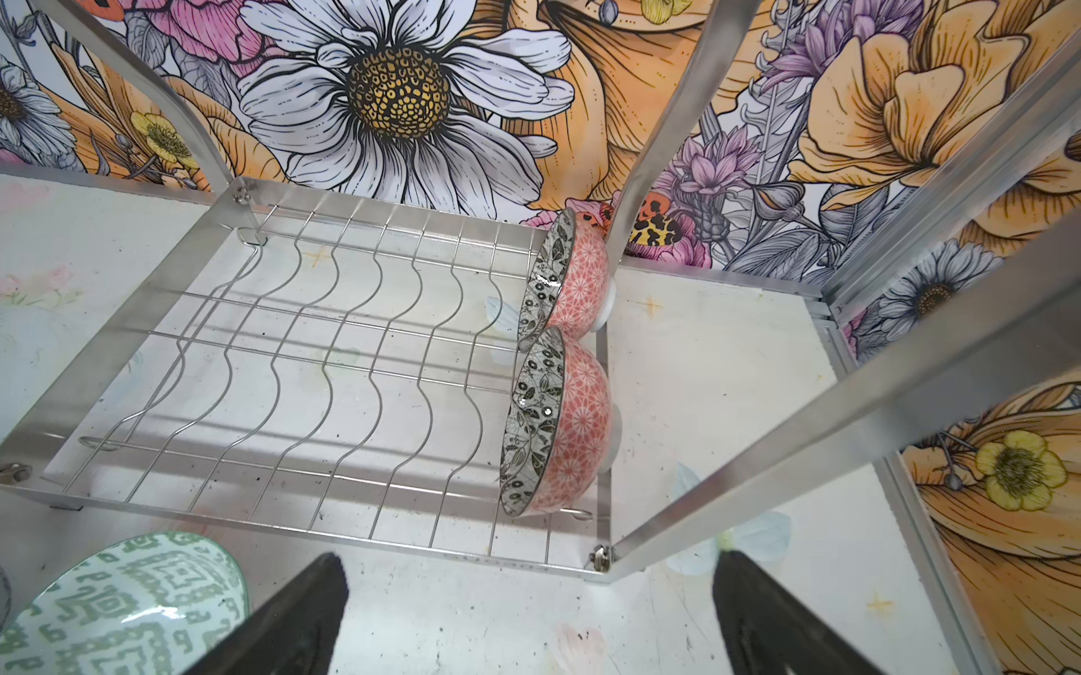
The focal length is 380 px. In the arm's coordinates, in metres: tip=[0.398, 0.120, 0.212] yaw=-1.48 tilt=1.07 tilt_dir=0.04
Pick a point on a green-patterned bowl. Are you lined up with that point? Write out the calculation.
Green-patterned bowl: pixel (148, 603)
Where the gripper would land, going straight down: (496, 612)
Offset right in the picture ≈ -0.212 m
Offset up in the picture ≈ 0.004 m
Picture right, in the arm's axes = (cos(yaw), sin(yaw)) = (cos(-1.48), sin(-1.48)) = (0.091, -0.996)
Picture up, in the arm's axes = (-sin(yaw), cos(yaw)) = (0.996, 0.091)
Move = offset right · picture right + offset up · picture up = -0.212 · (0.091, -0.996) + 0.004 · (0.996, 0.091) = (-0.015, 0.212) m
Target = tip + move = (0.398, 0.120) + (-0.015, 0.212) = (0.383, 0.332) m
Distance to move = √((-0.015)² + 0.212²) = 0.213 m
Lined up (within 0.02 m)? 0.213 ≥ 0.02, so no
